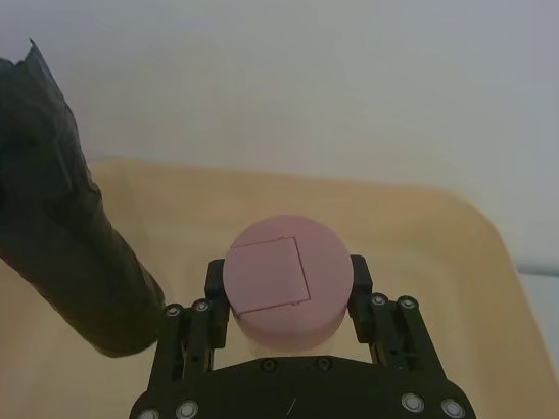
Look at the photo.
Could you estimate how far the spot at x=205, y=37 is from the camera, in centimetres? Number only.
26.1

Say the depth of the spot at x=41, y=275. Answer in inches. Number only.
6.5

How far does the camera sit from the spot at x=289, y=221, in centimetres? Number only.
16.6

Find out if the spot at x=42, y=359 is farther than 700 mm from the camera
No.

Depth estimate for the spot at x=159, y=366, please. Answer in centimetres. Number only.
12.5

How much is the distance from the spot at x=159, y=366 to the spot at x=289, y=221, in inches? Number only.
2.9

